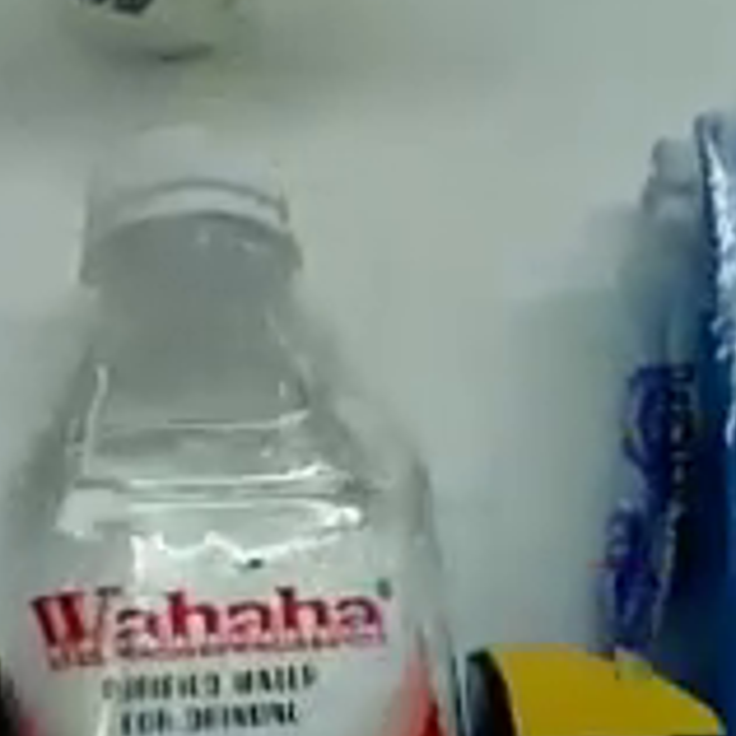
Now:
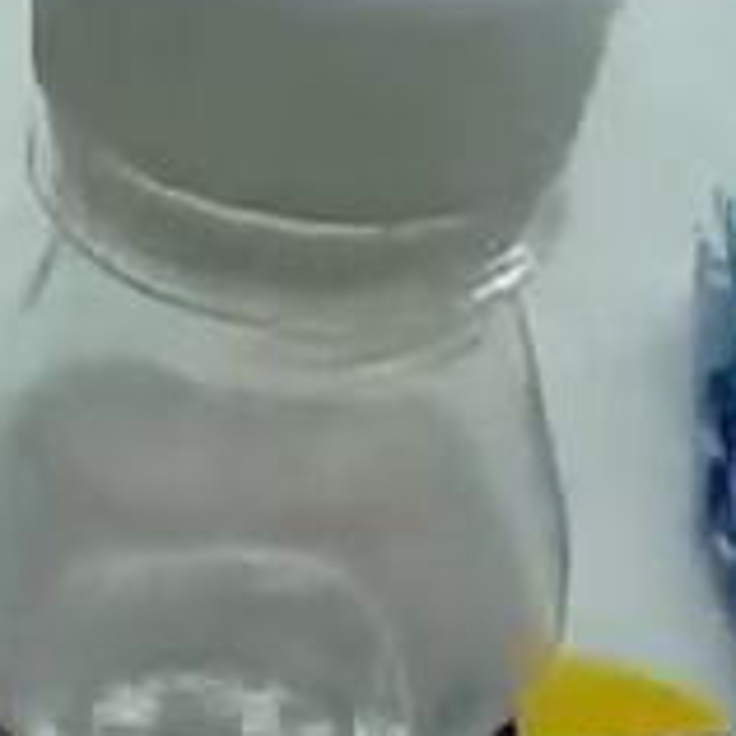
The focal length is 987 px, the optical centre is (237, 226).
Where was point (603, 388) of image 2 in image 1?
[490, 370]
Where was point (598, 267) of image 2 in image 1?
[510, 163]
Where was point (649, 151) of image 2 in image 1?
out of view
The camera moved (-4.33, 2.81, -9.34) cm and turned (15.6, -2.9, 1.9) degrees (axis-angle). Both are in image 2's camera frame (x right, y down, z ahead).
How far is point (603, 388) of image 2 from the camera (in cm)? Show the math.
In image 1: (490, 370)
Lens distortion: too large to triangulate
Estimated depth ~ 25.9 cm
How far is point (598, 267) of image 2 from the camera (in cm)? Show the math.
In image 1: (510, 163)
Lens distortion: too large to triangulate
Estimated depth ~ 29.9 cm
